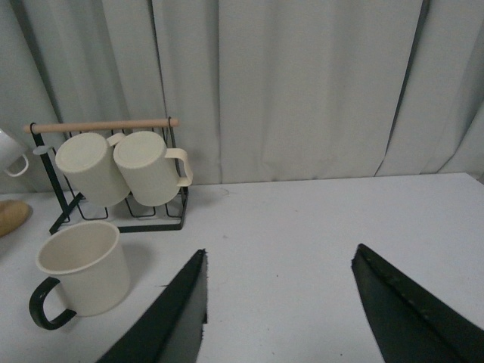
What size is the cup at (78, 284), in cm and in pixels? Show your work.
Real size ~ 11.1 cm
Edges: (60, 231), (89, 315)
Apparent size = sqrt((89 - 60)**2 + (315 - 231)**2) = 89 px
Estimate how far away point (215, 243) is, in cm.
48.5
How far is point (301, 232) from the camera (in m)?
0.503
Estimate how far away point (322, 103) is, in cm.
53.4
